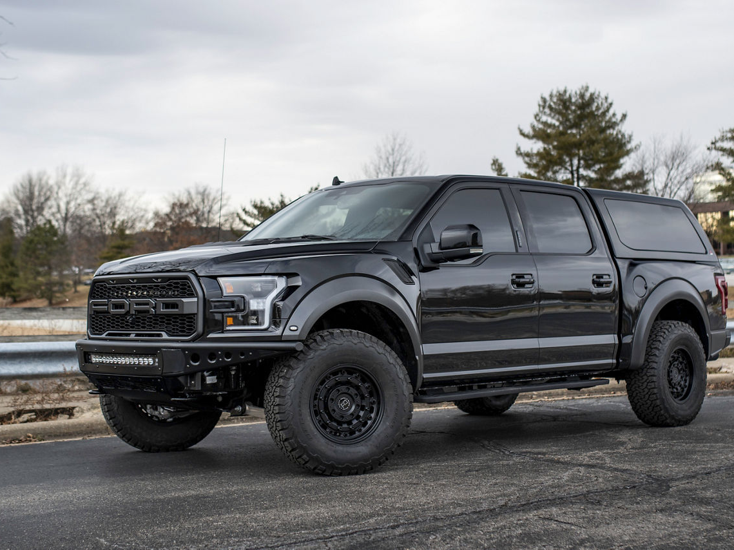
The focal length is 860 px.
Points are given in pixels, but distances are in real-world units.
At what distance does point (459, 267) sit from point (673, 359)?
269 centimetres

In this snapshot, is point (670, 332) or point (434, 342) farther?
point (670, 332)

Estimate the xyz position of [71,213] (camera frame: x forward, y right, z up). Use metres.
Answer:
(78.89, -27.12, 5.65)

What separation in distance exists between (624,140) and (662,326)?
4289 centimetres

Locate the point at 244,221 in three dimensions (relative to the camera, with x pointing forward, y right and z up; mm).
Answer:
(34627, -4938, 2170)

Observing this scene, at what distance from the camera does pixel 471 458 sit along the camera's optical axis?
576 centimetres

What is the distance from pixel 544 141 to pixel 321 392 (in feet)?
144

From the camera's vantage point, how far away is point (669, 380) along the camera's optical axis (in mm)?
7335

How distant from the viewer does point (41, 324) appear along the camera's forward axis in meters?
12.0

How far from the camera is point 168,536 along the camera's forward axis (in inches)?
151

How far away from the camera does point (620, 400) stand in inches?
368

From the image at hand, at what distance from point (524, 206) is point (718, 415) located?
310 cm

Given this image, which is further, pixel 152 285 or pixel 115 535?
pixel 152 285

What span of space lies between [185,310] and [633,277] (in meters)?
3.88

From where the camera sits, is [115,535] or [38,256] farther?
[38,256]

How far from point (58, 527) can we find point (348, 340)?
6.23 ft

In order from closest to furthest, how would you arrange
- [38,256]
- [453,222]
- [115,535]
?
[115,535]
[453,222]
[38,256]

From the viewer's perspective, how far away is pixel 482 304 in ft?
19.3

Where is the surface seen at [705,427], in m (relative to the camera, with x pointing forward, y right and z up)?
(7.19, 2.84, -1.28)

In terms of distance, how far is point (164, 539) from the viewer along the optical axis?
3791mm

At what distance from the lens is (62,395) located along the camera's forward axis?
750cm

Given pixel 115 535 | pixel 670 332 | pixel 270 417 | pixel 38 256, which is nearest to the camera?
pixel 115 535

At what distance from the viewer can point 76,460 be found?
581 cm
